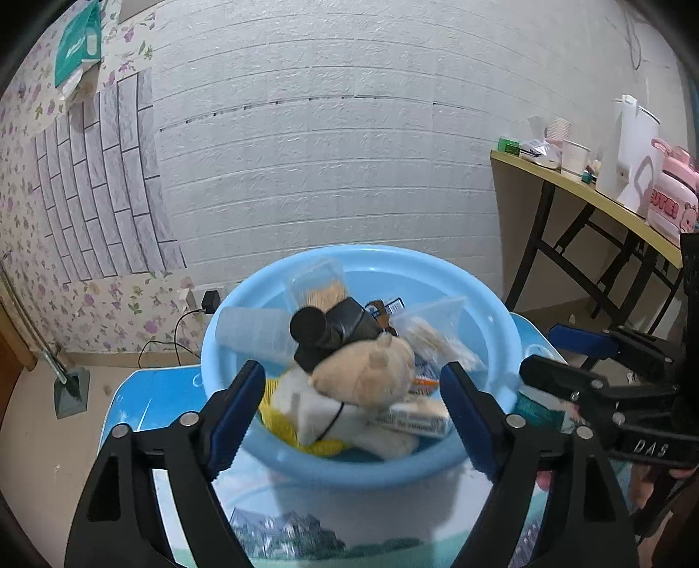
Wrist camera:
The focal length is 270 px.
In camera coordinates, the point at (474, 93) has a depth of 0.501 m.
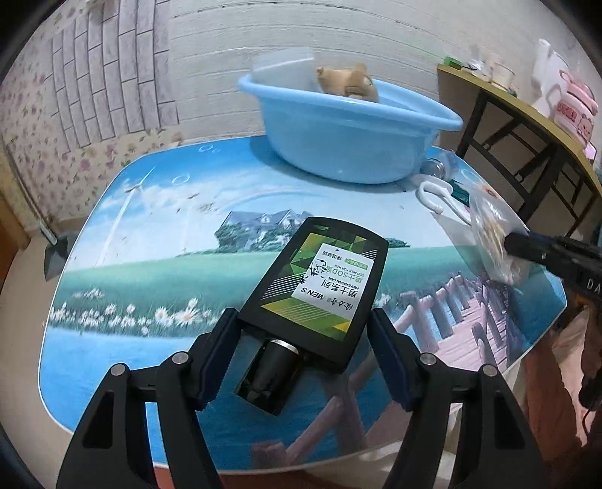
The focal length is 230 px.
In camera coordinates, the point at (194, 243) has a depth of 0.162 m.
